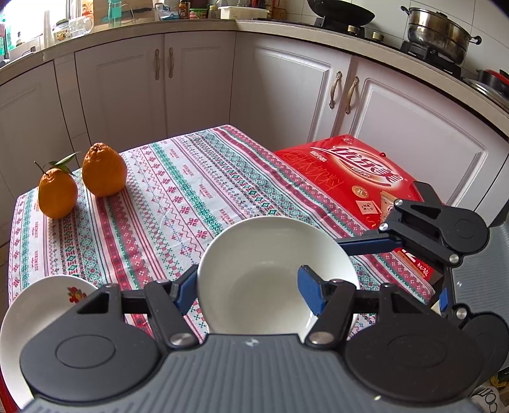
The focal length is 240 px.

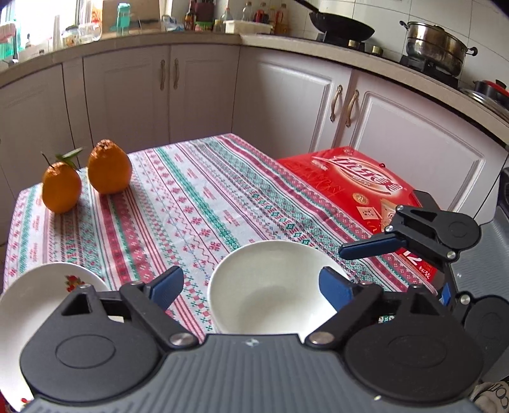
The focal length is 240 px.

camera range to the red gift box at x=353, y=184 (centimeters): 51.3
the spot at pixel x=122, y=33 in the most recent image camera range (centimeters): 79.1
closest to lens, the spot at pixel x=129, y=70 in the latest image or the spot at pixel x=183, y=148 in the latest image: spot at pixel x=183, y=148 in the latest image
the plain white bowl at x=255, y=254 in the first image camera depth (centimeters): 17.7
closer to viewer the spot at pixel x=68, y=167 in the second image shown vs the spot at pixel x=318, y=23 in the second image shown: spot at pixel x=68, y=167 in the second image shown
